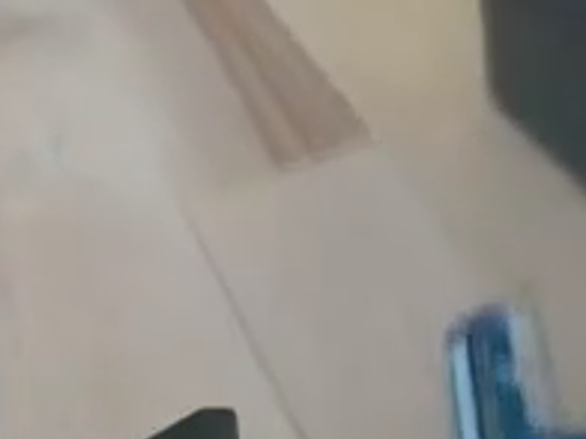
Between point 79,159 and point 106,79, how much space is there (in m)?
0.029

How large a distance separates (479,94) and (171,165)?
7.1 cm

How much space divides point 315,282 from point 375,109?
54mm

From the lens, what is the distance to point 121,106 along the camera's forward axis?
0.228 m

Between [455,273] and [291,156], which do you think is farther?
[291,156]

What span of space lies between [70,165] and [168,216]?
1.13 inches

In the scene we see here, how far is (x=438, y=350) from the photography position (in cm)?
16.8

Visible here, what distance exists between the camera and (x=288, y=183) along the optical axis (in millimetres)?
204

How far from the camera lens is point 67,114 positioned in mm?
227

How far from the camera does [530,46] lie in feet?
0.624

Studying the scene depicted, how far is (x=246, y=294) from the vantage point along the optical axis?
0.596 ft

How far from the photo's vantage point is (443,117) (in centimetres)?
21.4

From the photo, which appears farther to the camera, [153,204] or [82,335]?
[153,204]

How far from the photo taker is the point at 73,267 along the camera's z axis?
0.192 metres

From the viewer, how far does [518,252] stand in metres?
0.183

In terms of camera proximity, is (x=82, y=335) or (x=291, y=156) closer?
(x=82, y=335)

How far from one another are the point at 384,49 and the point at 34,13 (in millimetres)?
92

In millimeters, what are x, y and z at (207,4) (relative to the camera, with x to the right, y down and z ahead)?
(-21, -55, 257)

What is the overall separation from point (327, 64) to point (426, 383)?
3.83 inches

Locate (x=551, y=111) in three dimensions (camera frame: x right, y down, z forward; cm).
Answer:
(5.3, -2.2, 19.3)

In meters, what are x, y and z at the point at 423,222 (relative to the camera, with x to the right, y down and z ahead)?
(0.026, 0.001, 0.191)
